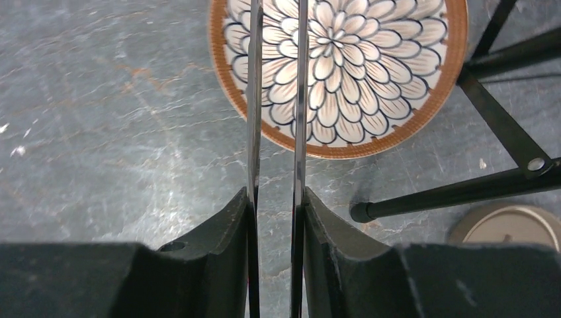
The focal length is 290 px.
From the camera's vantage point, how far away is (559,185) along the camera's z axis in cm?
11.9

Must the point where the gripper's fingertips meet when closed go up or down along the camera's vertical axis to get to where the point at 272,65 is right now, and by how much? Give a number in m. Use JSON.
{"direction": "up", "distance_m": 0.100}

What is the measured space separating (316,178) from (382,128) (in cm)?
7.4

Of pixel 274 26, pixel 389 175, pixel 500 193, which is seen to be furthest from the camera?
pixel 389 175

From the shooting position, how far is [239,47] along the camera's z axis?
0.786 ft

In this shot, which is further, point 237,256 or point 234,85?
point 234,85

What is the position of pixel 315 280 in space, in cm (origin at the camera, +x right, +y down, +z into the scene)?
(1.2, 3.9, 9.2)

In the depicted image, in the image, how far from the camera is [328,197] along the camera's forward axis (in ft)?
0.895

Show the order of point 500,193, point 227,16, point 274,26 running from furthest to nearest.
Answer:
point 274,26 > point 227,16 > point 500,193

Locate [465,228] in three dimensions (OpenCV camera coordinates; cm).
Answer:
(17.7, 6.5, 26.9)

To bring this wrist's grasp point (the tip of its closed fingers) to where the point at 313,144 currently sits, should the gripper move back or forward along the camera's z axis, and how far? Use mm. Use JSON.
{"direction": "forward", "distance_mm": 87}

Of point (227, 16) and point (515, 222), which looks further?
point (515, 222)

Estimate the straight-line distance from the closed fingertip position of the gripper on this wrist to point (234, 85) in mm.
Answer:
117

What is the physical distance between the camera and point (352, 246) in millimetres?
74

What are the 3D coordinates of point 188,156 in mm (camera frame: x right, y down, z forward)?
(-84, -3, 266)

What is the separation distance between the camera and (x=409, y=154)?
0.892 feet

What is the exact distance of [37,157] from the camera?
262 millimetres

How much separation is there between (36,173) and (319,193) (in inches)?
10.46

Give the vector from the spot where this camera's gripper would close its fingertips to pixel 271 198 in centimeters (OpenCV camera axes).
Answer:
(-0.6, 2.0, 12.2)

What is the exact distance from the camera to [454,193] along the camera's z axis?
0.542 ft

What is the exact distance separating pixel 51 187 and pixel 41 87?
0.092 meters

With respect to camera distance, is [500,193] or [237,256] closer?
[237,256]

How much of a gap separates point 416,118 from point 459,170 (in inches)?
3.34

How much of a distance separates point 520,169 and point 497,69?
11.4cm

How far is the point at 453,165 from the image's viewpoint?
0.274 metres

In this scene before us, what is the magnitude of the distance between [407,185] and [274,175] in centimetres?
12.9

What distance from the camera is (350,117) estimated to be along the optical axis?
25.4cm
